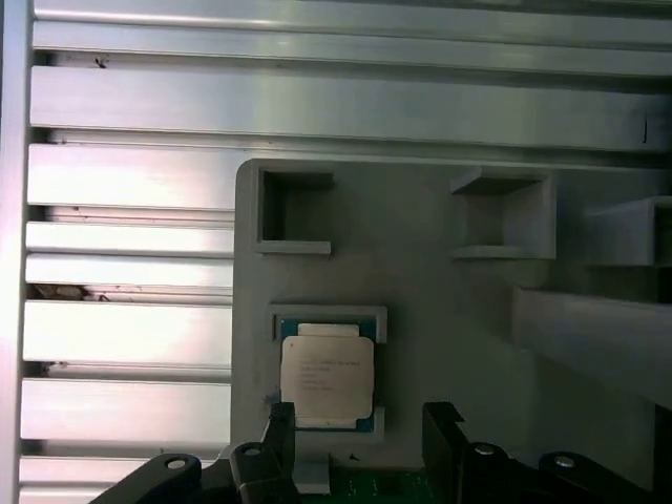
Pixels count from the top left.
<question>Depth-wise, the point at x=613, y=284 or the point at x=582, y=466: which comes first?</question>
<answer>The point at x=582, y=466</answer>
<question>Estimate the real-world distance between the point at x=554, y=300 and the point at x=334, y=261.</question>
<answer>10.1 cm</answer>
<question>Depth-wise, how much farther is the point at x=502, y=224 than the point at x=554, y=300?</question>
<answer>3.2 cm</answer>
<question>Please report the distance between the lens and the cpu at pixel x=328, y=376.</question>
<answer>19.3 cm</answer>
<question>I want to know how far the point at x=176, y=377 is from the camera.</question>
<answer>21.3 cm</answer>
